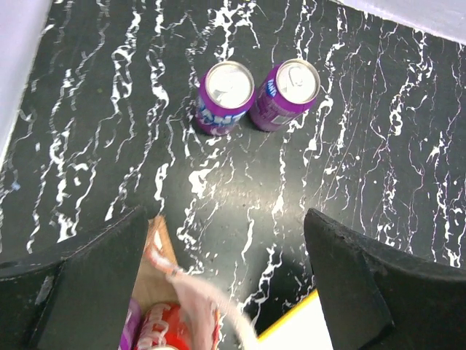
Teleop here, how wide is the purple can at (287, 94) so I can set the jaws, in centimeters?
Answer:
5.9 centimeters, roughly.
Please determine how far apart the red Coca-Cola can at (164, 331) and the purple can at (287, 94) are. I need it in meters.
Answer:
Around 0.289 meters, point to point.
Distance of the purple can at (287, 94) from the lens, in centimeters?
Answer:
That's 32.4 centimeters.
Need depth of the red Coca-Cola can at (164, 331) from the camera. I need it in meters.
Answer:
0.296 meters.
